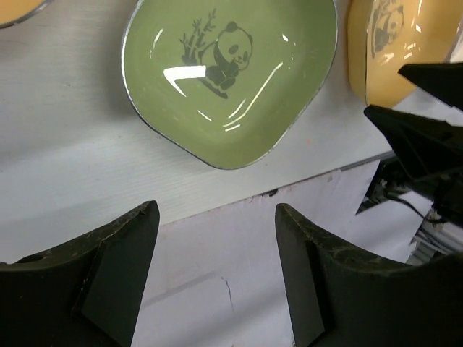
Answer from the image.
Measure the sideways offset of the yellow plate seen at column 393, row 34 from the jaws. [inches] Use a full sentence. Compared with the fingertips, the yellow plate seen at column 393, row 34 sits off to the side by 7.1 inches to the right.
The green plate seen at column 221, row 75 within 10 inches of the fingers' ends? yes
In the approach direction, what's the distance between the fingertips and the yellow plate seen at column 393, row 34 (inches)? Use a full sentence. To be level with the yellow plate seen at column 393, row 34, the gripper must still advance 8.8 inches.
